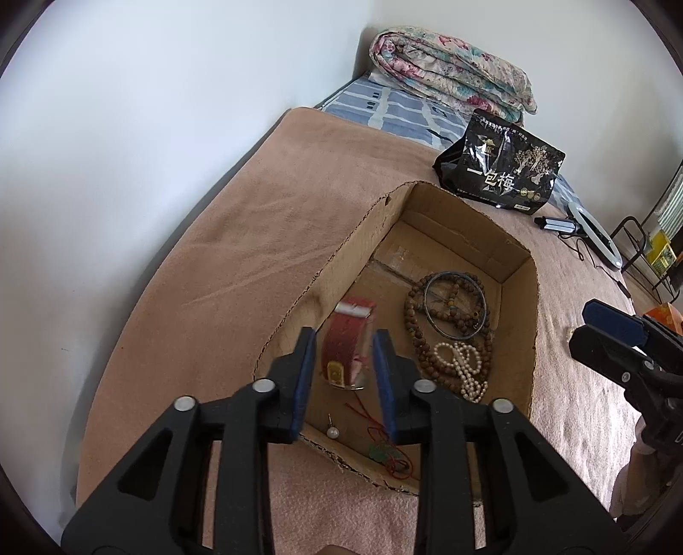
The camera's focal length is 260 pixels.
Prompt: Estimate the real-world distance between the black snack bag at (502, 171) and the open cardboard box at (519, 295).
a: 23.8 cm
b: 48.2 cm
c: 97.5 cm
Response: a

Prompt: How far is the spot at pixel (251, 397) away from the spot at pixel (303, 176)?
a: 30.8 cm
b: 14.5 cm
Response: a

Prompt: Under 56 cm from the camera, the black snack bag at (502, 171)?
a: No
b: Yes
Response: b

